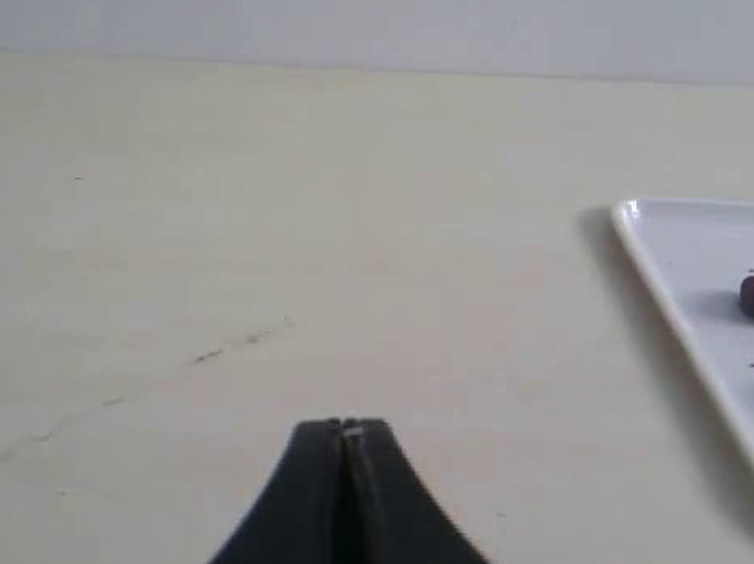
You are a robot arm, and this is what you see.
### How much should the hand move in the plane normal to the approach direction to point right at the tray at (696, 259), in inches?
You'd move 8.4 in to the right and 3.7 in down.

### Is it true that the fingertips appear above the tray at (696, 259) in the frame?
No.

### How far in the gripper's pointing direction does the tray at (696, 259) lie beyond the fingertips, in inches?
13.8 in ahead.

